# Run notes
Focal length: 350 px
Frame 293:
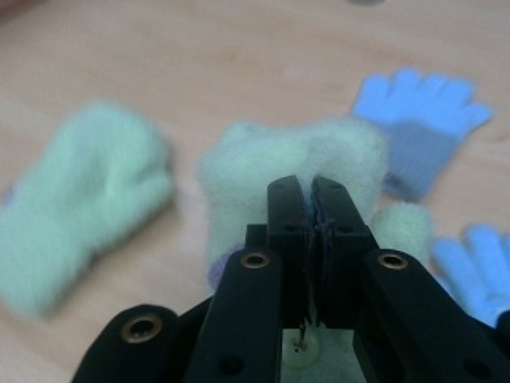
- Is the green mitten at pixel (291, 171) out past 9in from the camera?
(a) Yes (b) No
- b
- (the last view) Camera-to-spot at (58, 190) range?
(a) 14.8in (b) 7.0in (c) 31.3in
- b
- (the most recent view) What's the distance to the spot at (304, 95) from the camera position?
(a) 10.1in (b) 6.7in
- a
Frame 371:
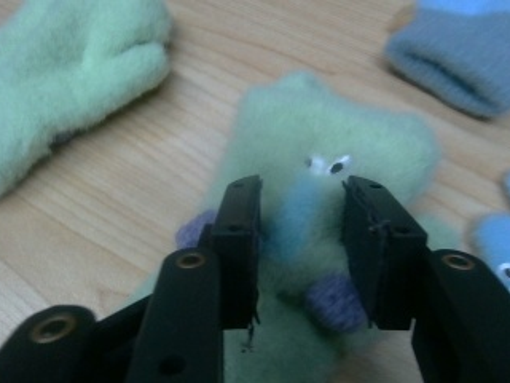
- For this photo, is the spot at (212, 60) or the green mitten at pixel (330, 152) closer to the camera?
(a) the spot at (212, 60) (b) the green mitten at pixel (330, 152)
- b
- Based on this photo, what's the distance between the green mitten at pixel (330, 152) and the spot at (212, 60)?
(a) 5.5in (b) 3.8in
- b
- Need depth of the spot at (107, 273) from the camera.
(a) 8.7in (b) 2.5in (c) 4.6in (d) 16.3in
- c
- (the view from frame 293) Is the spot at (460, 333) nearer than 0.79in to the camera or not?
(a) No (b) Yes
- a
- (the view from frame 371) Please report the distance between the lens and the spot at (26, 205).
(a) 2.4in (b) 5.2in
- b
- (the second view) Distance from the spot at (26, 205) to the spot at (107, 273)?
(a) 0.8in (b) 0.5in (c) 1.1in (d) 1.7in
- d
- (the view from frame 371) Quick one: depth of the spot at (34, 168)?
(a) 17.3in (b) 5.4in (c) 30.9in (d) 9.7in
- b
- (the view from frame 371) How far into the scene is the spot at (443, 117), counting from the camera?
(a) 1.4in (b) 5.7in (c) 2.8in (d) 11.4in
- b
